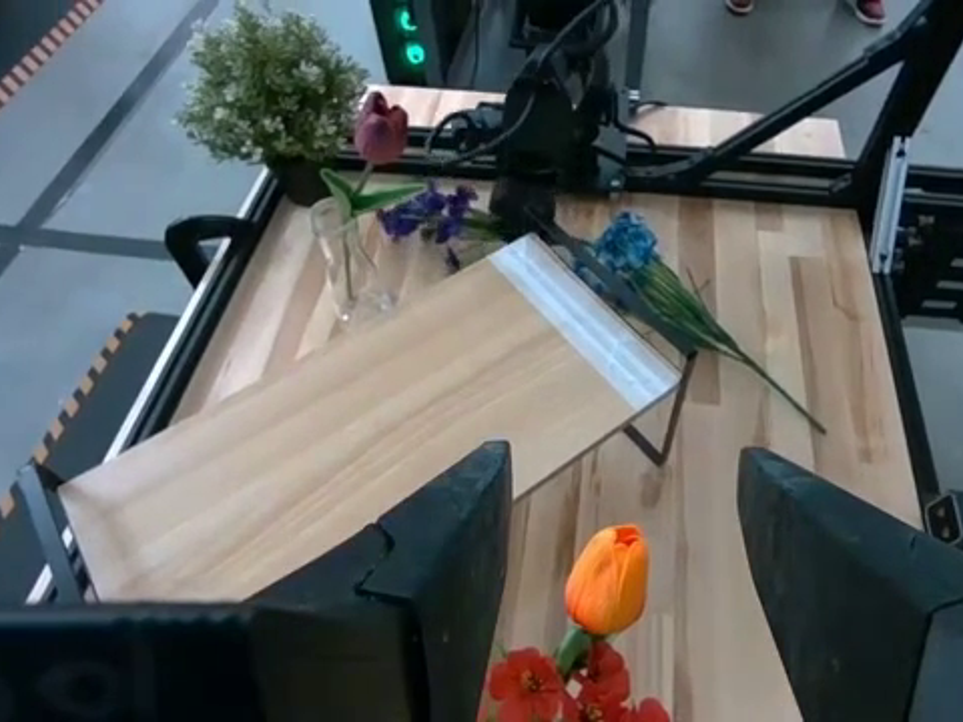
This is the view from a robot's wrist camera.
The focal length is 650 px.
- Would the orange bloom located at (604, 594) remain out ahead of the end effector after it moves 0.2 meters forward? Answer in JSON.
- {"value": false}
